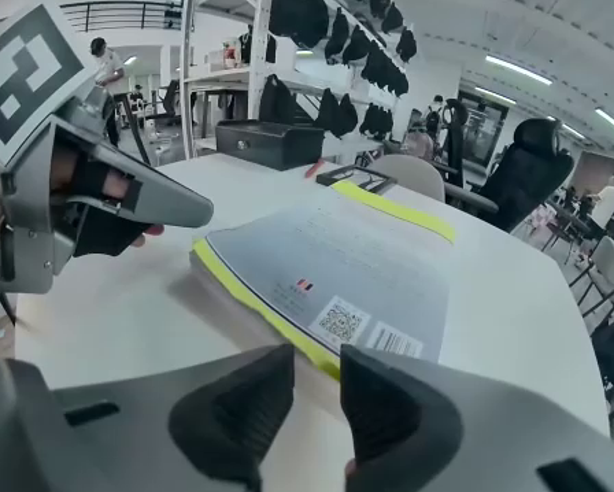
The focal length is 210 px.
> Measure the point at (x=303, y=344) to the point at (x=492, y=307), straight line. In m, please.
0.192 m
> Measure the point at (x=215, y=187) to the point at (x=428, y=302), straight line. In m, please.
0.328 m
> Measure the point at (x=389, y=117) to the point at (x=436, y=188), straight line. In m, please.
1.535 m
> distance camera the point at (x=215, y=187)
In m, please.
0.315 m
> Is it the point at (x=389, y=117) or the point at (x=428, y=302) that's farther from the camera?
The point at (x=389, y=117)
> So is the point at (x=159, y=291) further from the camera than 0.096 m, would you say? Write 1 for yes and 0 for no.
1
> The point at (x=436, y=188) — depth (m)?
0.567 m
